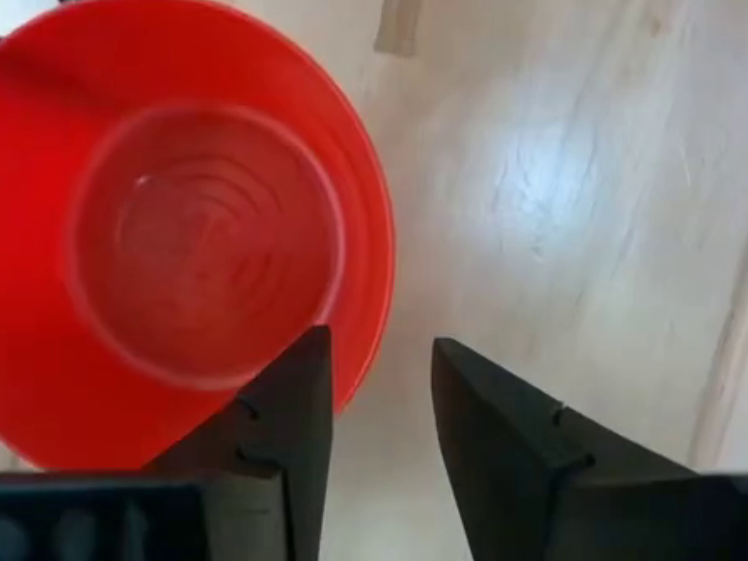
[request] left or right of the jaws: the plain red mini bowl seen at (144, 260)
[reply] Left
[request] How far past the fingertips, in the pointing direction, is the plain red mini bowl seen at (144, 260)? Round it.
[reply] Roughly 0.06 metres
